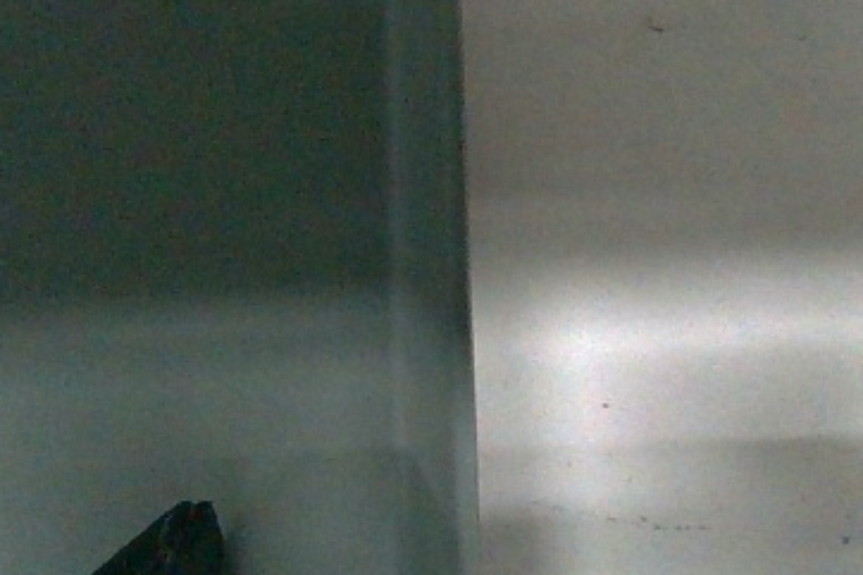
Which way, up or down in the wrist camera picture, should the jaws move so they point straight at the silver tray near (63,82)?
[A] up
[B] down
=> [A] up
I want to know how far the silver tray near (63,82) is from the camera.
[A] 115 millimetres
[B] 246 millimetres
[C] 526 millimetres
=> [A] 115 millimetres
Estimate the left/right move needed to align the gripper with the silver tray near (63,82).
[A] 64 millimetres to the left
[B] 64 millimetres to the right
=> [A] 64 millimetres to the left
